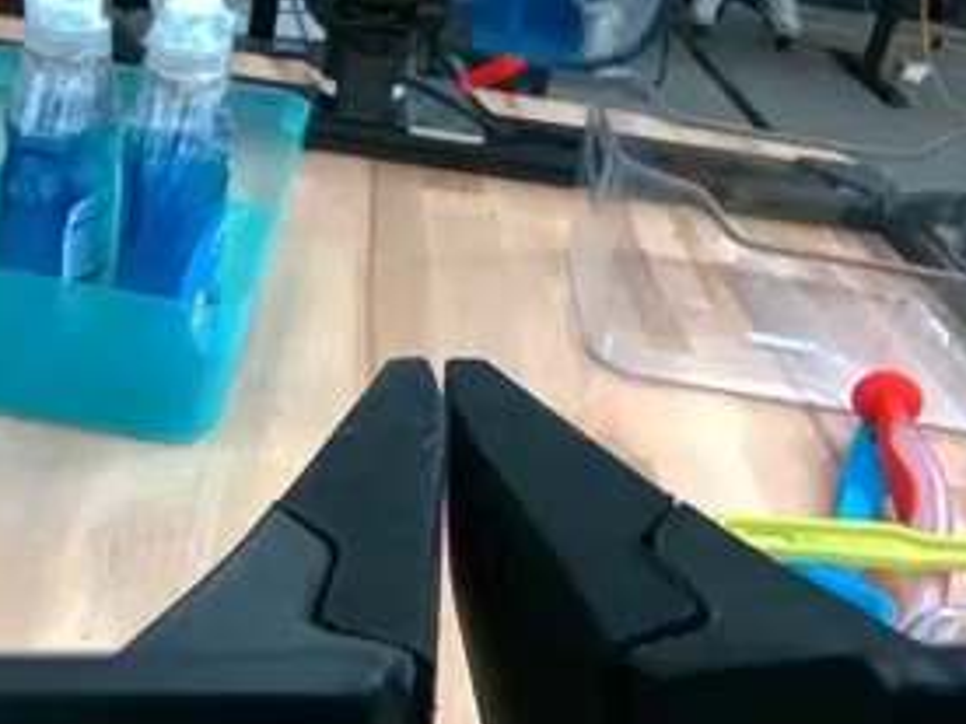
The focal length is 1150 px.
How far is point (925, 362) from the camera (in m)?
0.601
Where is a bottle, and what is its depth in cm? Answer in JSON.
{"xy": [61, 162], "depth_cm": 40.7}
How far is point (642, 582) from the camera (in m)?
0.067
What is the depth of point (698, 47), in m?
4.338
